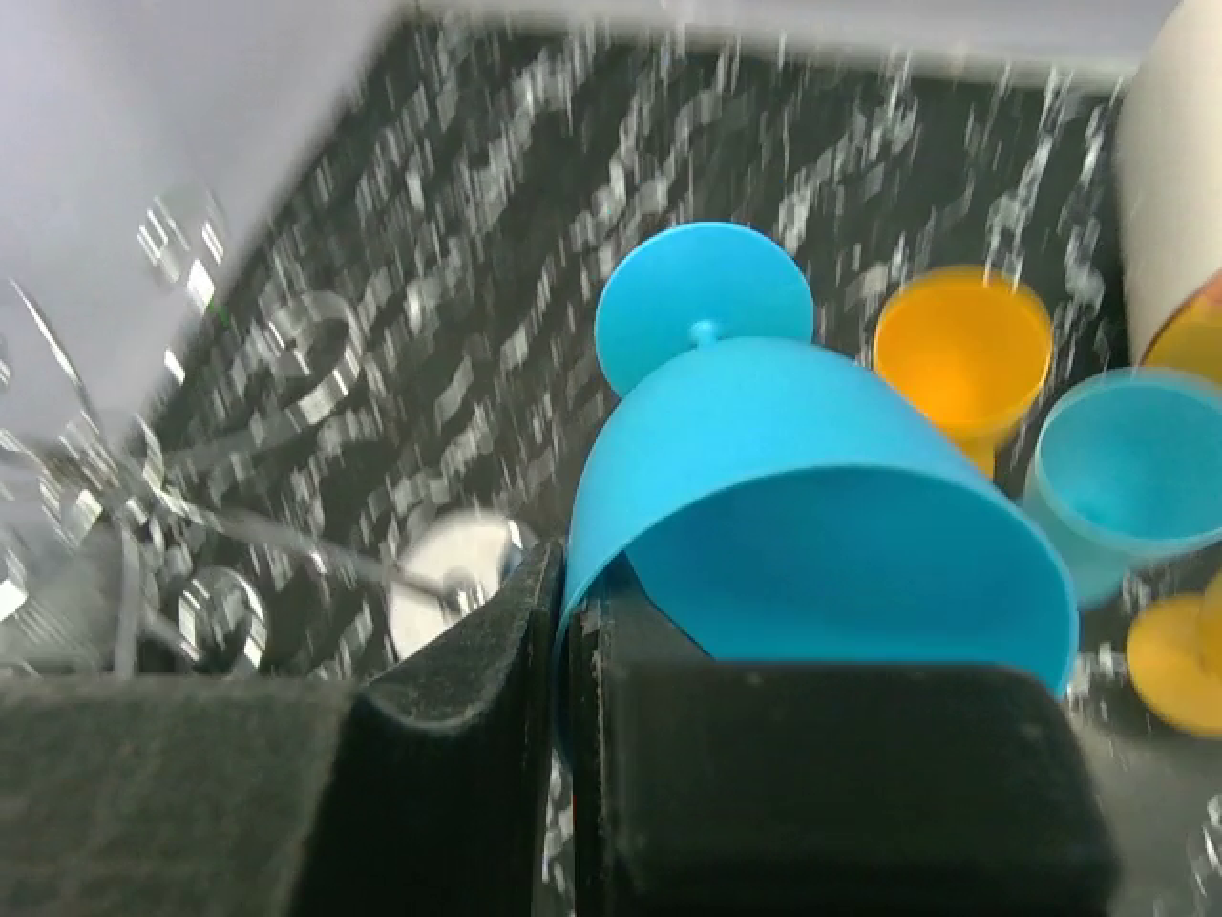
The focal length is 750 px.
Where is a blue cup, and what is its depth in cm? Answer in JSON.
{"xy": [1121, 491], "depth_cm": 36.5}
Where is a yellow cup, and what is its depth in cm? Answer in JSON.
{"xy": [965, 333], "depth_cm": 39.8}
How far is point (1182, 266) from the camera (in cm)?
33.5
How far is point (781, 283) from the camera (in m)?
0.266
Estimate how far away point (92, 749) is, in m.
0.031
